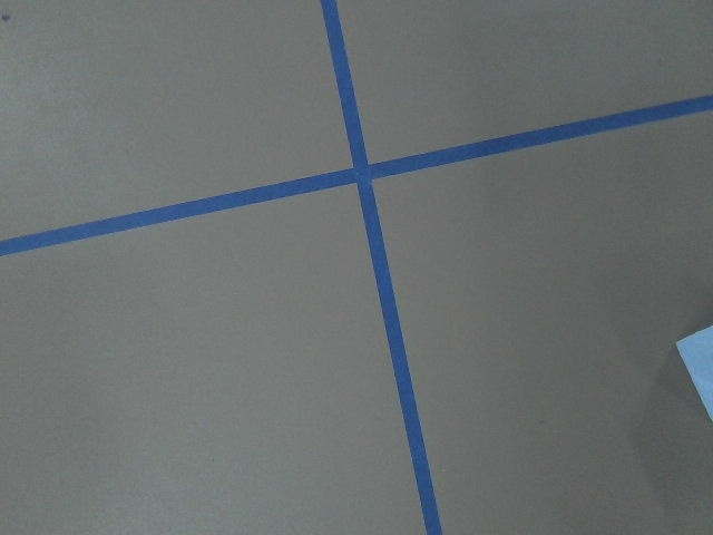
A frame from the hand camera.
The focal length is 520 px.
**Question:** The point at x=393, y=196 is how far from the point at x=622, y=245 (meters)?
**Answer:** I get 0.154 m.

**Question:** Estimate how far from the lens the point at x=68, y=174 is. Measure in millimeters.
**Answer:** 349 mm, roughly.

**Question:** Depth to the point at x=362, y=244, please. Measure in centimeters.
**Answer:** Roughly 34.5 cm from the viewpoint.

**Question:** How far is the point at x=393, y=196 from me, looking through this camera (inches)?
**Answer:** The camera is 13.6 in from the point at x=393, y=196.

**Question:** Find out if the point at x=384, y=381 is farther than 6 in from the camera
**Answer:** yes

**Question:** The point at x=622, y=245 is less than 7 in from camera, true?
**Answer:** no

